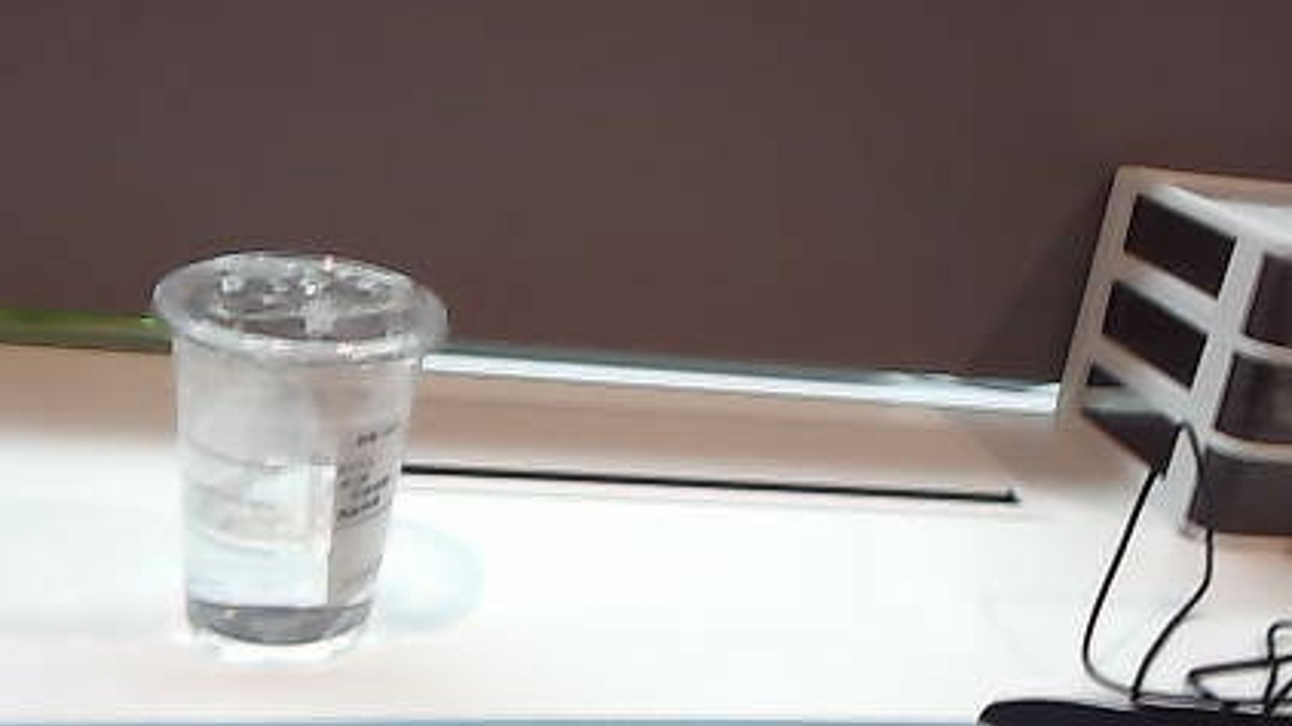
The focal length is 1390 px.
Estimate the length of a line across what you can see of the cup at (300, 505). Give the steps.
True span ≈ 13.8 cm
Edges: (300, 255), (300, 644)
Span in the image = 644 - 255 = 389 px
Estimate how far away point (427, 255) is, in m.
0.75
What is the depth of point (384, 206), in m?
0.73
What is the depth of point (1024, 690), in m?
0.54
